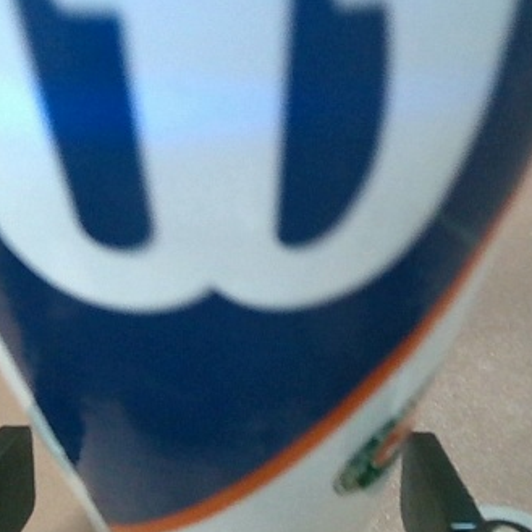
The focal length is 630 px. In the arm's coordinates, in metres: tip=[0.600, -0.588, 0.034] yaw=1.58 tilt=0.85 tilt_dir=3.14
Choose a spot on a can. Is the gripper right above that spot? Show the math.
Can: at (254, 162)
Where the gripper would land: (224, 519)
Offset right in the picture ≈ 0.010 m
Offset up in the picture ≈ -0.018 m, after correcting for the viewing angle (in raw pixels, the point is above the landing spot)
Picture right, in the arm's axes = (cos(yaw), sin(yaw)) = (cos(1.58), sin(1.58)) = (-0.009, 1.000)
Picture up, in the arm's axes = (-sin(yaw), cos(yaw)) = (-1.000, -0.009)
Move = offset right · picture right + offset up · picture up = 0.010 · (-0.009, 1.000) + (-0.018) · (-1.000, -0.009) = (0.018, 0.010) m
New position = tip + move = (0.600, -0.588) + (0.018, 0.010) = (0.618, -0.578) m
Distance to move = √(0.018² + 0.010²) = 0.021 m
Lined up (within 0.02 m)? 0.021 ≥ 0.02, so no
